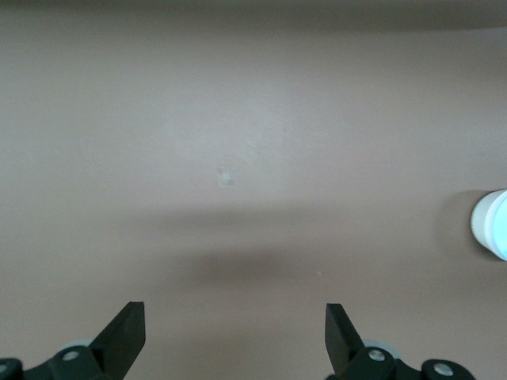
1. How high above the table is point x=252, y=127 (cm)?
0 centimeters
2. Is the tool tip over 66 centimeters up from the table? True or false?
False
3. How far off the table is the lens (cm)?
47 centimeters
